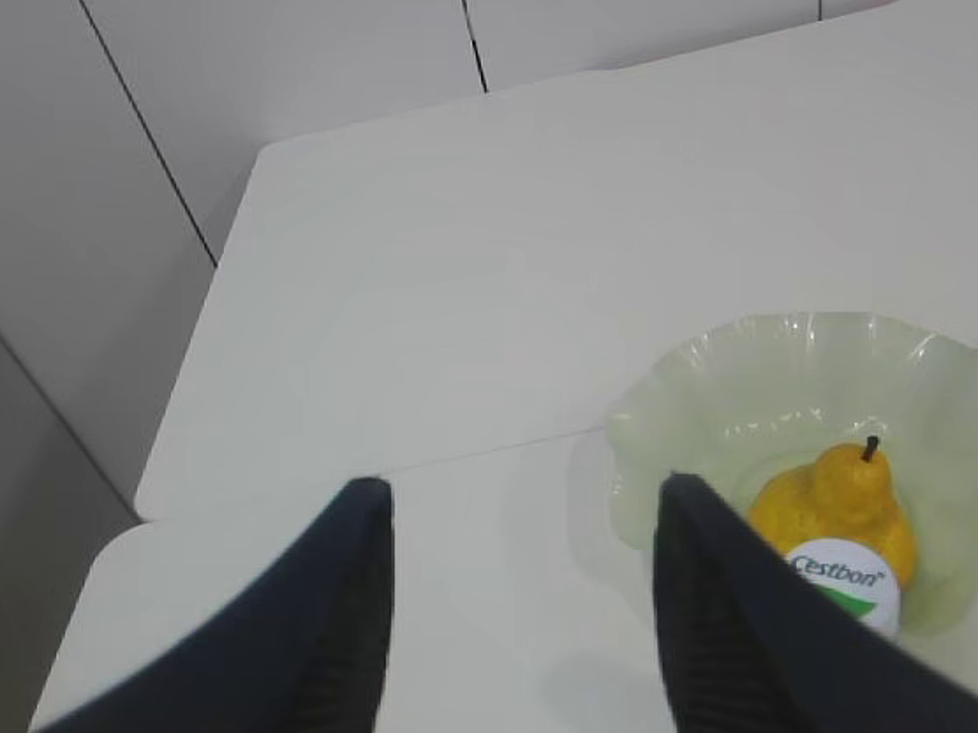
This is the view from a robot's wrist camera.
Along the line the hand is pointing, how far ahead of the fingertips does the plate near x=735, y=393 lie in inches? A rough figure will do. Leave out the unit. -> 14
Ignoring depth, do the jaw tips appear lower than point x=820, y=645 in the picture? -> no
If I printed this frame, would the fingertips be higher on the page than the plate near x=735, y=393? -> no
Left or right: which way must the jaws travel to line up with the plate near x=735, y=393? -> right
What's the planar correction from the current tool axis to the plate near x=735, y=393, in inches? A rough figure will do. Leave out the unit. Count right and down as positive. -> [5, 6]
